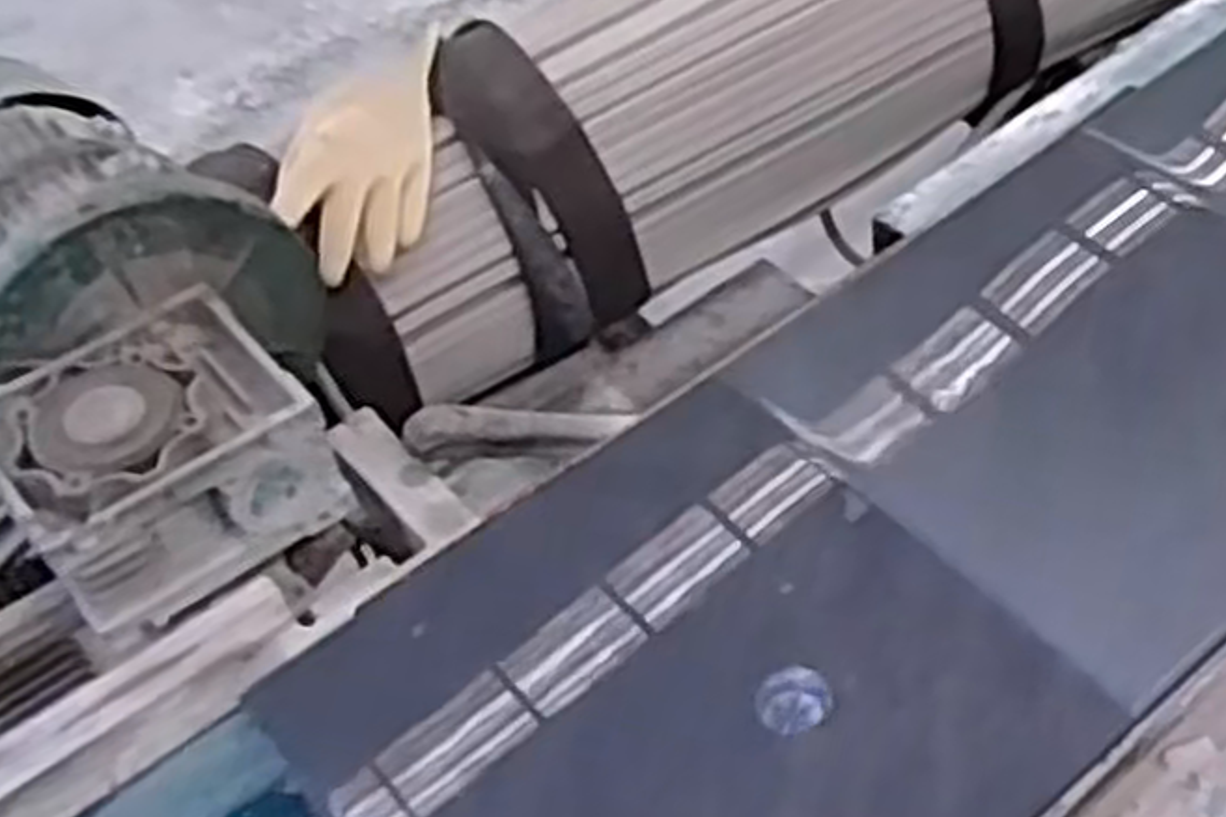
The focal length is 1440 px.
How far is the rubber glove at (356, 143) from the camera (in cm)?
104.5
